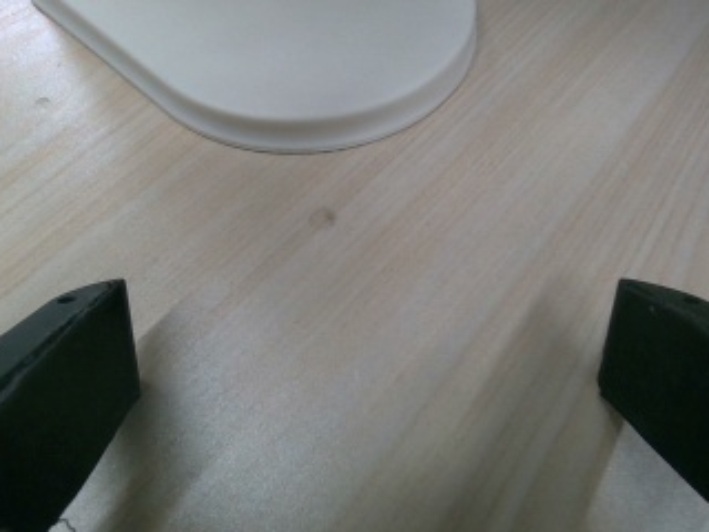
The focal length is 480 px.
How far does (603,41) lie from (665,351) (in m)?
0.117

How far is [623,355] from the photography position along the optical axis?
84 millimetres

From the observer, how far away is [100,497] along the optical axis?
0.291 feet

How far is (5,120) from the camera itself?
0.132 m

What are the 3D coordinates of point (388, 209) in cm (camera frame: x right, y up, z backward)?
(0.8, 1.4, -12.2)

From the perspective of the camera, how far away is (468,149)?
0.431ft

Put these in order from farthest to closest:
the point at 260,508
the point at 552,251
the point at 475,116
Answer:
the point at 475,116 > the point at 552,251 > the point at 260,508

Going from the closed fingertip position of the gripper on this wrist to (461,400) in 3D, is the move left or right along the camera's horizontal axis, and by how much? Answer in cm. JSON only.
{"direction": "right", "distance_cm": 2.1}

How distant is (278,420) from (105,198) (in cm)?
7.4

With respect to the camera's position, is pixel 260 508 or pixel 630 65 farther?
pixel 630 65

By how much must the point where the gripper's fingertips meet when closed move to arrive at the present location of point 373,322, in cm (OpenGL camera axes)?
(0.3, -0.5, 0.7)

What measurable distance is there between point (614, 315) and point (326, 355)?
55 millimetres

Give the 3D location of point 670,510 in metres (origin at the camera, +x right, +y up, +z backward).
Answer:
(0.051, -0.040, -0.081)

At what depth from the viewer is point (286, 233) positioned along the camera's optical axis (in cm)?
11.8

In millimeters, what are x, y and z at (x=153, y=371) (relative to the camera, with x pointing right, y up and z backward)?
(-43, -23, -101)

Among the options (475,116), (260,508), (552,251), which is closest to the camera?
(260,508)

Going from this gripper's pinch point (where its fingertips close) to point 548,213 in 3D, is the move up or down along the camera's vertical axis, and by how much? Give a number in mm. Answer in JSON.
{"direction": "up", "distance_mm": 20}

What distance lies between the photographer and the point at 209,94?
123 mm

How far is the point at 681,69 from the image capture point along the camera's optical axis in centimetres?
14.7

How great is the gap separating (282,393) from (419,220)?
0.174 feet

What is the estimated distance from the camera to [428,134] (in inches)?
5.27

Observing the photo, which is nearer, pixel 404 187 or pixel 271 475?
pixel 271 475

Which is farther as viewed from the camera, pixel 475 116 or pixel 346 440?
pixel 475 116

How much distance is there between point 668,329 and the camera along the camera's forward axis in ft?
0.246

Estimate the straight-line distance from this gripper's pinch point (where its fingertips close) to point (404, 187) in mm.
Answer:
32

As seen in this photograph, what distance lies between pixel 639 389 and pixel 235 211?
0.092 m

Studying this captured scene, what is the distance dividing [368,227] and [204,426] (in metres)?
0.059
